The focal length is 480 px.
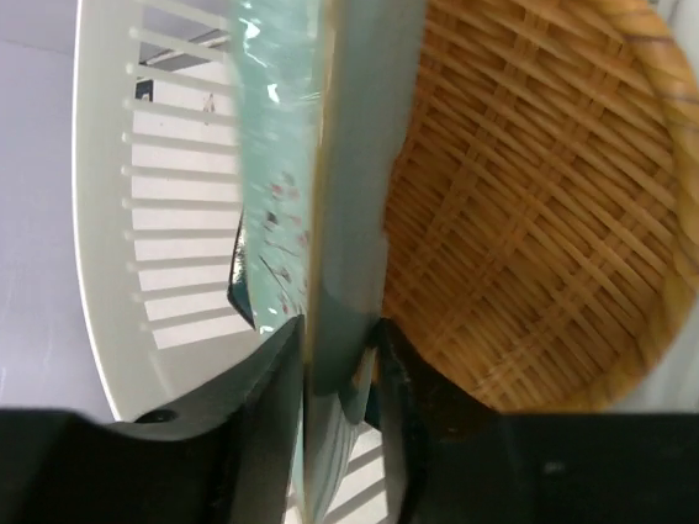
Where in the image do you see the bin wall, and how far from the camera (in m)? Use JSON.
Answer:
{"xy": [152, 191], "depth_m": 0.344}

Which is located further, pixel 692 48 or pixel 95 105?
pixel 95 105

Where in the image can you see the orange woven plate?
[546, 179]

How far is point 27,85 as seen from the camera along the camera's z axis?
65.3cm

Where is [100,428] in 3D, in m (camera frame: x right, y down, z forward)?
(-0.019, 0.013, 0.038)

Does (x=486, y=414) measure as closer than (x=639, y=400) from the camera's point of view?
Yes

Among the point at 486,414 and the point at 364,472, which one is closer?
the point at 486,414

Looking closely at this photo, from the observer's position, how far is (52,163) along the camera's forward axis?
2.257 ft

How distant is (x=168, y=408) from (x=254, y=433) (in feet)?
0.05

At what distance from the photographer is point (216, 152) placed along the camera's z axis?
0.36 m

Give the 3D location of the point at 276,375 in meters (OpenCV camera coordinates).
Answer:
(-0.015, 0.023, 0.097)

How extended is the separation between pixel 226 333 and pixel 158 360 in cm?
5.1

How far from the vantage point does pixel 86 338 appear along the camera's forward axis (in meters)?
0.76

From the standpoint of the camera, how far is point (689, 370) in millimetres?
201

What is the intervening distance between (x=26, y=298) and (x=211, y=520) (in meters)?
0.78

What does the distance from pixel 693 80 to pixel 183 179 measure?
314 millimetres

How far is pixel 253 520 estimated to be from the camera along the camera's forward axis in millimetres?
75

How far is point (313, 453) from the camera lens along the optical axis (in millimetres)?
151

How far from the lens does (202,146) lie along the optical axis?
357 mm
